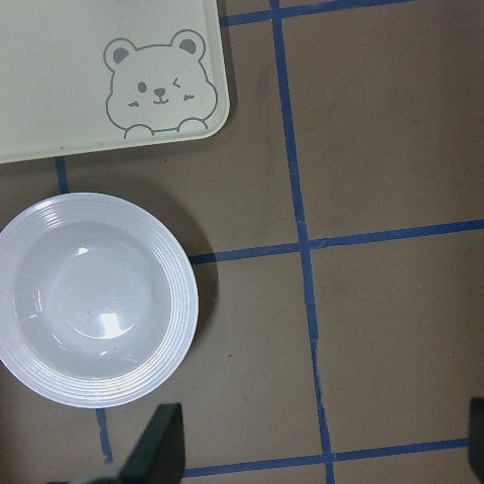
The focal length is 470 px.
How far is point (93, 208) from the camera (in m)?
0.46
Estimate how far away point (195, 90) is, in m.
0.48
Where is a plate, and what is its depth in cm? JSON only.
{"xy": [89, 298], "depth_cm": 49.9}
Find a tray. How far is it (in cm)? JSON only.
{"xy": [44, 81], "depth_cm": 48.0}
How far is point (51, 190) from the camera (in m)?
0.49
